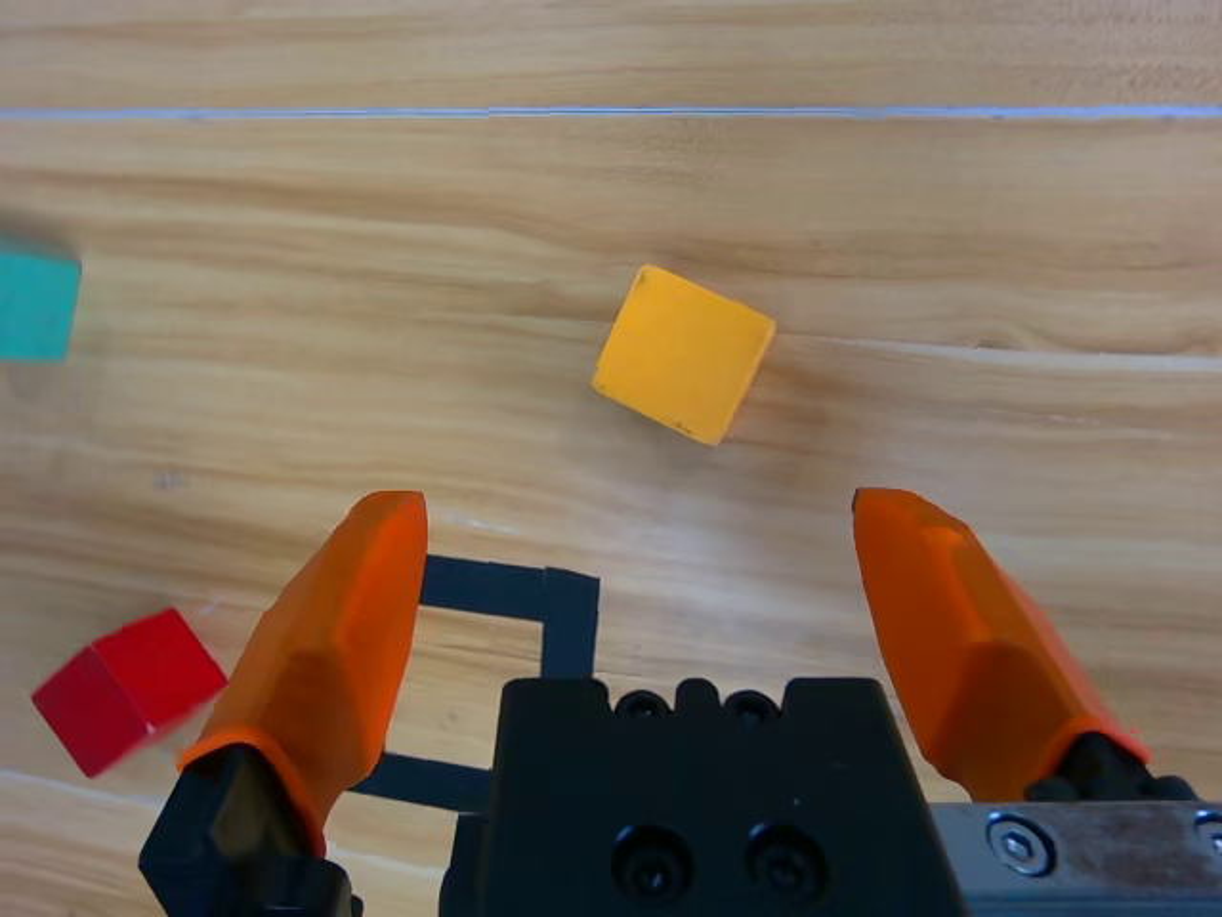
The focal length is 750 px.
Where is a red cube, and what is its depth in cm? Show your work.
Pixel: (128, 688)
Edge pixels: (96, 640), (160, 735)
Apparent span = √((160 − 96)² + (735 − 640)²) = 115 px
Real span ≈ 4.2 cm
Depth = focal length × real span ÷ apparent span = 750 × 4.2 ÷ 115 = 27.4 cm
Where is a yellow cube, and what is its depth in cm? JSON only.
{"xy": [684, 354], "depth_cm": 20.5}
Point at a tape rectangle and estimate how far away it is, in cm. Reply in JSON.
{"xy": [569, 614], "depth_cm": 26.7}
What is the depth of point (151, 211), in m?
0.282
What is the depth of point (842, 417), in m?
0.236
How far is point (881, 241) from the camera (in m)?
0.226
